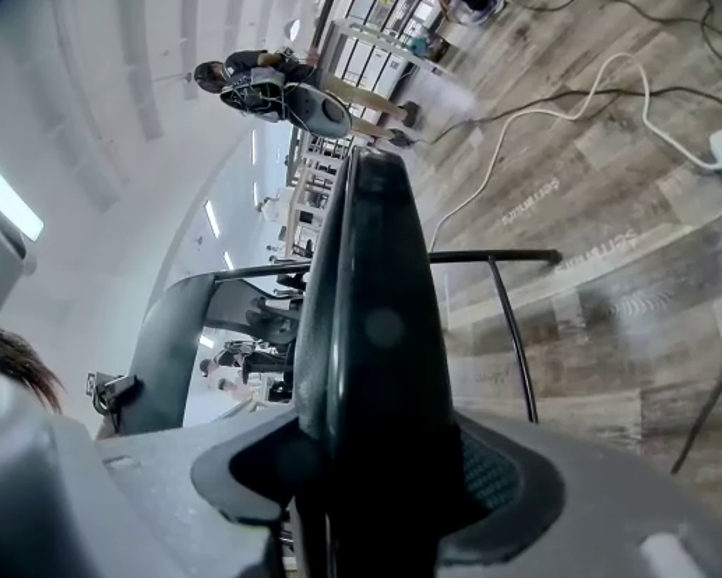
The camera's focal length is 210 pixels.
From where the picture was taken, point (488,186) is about 55 centimetres away.
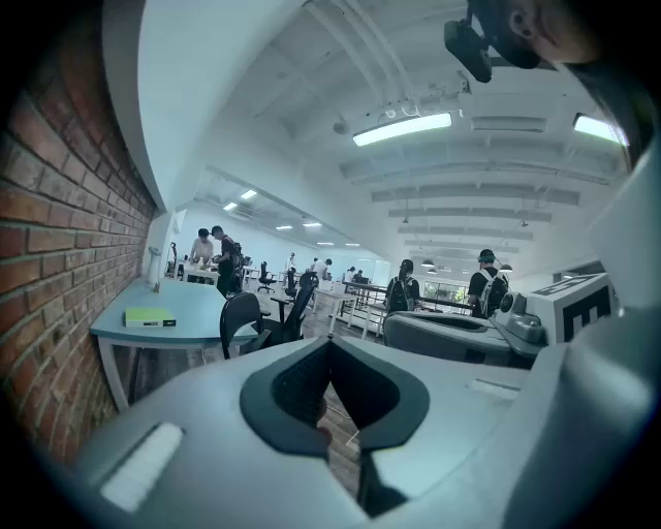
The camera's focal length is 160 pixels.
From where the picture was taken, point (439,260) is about 511 centimetres away.
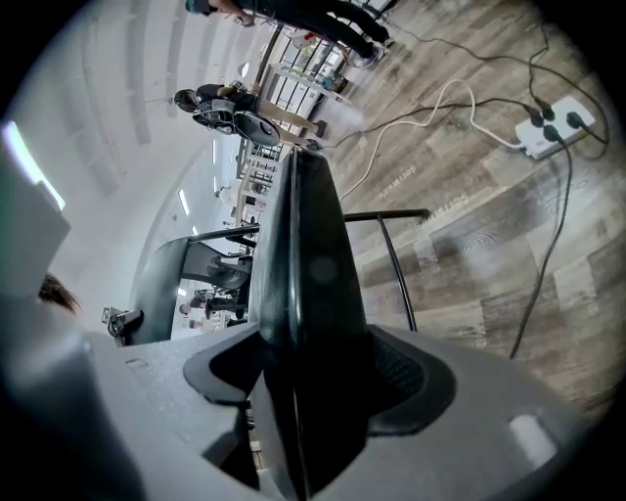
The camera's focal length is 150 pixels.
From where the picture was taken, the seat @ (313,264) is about 10 centimetres away.
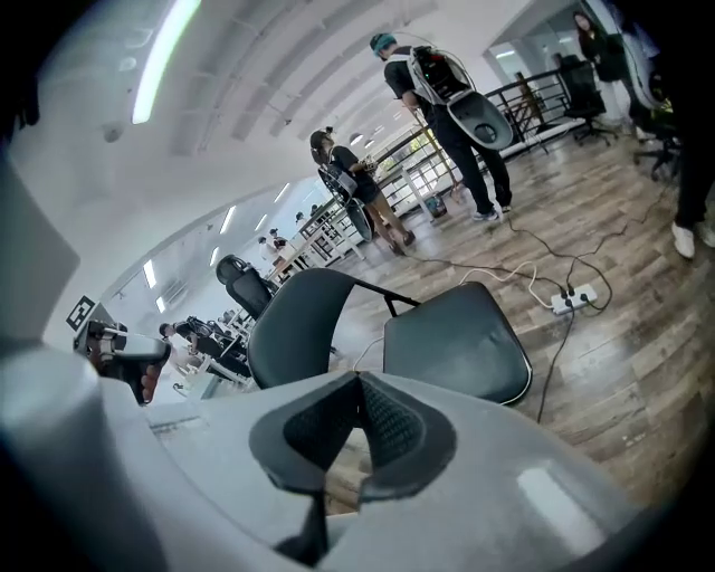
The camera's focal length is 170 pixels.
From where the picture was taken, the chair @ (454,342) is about 40 centimetres away.
